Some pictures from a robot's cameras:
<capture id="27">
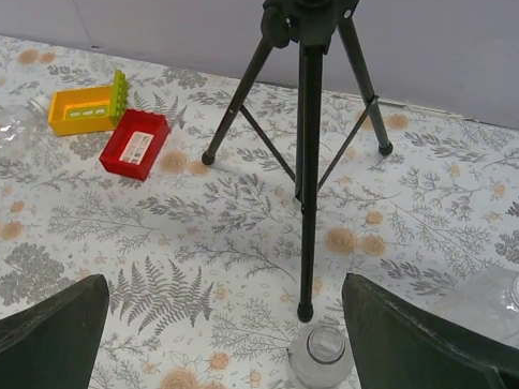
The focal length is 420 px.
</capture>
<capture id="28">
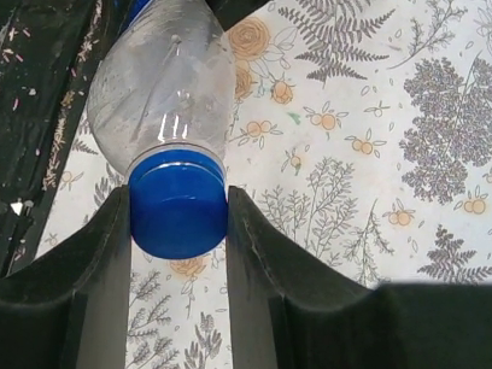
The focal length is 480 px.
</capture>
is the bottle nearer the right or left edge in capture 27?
Right.
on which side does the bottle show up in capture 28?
Left.
